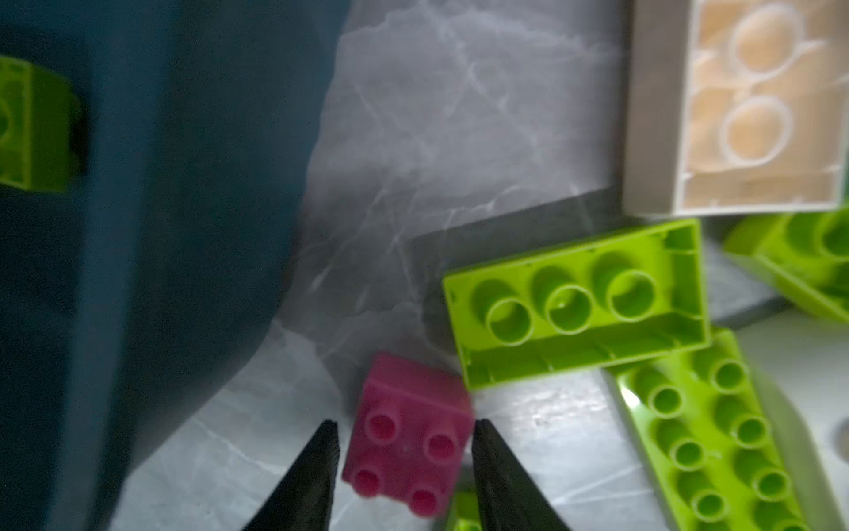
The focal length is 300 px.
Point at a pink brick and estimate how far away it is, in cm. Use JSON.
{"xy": [409, 441], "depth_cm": 8.3}
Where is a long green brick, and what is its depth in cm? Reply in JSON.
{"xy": [574, 303], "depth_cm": 8.1}
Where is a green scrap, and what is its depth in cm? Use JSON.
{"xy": [461, 510], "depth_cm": 9.9}
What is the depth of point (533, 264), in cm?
8.1
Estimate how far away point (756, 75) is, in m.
0.06
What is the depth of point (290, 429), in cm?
10.8
